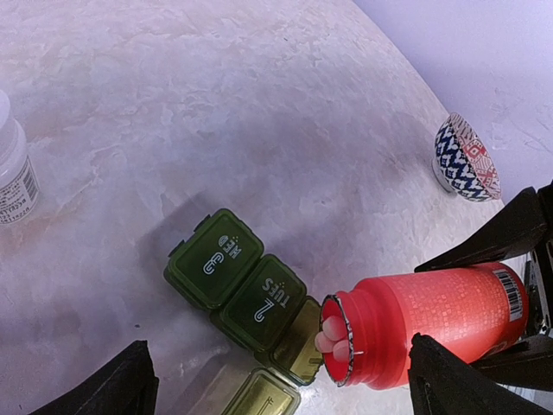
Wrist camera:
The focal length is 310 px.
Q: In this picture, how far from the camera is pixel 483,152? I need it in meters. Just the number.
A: 0.343
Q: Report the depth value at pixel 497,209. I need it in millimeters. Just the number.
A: 439
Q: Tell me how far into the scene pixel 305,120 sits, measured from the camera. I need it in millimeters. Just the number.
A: 241
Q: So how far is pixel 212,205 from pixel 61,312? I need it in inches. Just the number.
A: 3.8
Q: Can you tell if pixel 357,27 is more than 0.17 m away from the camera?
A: yes
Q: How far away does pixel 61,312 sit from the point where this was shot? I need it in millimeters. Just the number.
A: 103
